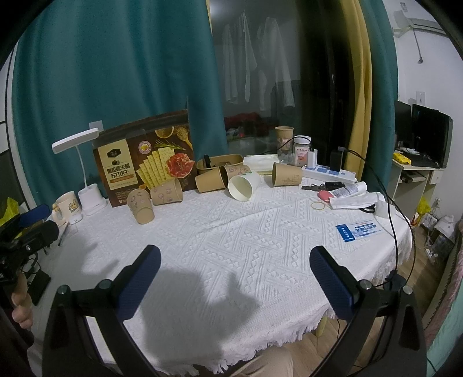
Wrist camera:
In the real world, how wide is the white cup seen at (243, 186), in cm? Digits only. 7.5
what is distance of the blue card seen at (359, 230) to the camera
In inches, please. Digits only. 12.9
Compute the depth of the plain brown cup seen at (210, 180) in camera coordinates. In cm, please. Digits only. 53.4
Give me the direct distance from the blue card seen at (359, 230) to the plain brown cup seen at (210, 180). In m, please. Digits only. 0.433
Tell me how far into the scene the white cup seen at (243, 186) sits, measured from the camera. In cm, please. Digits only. 48.6
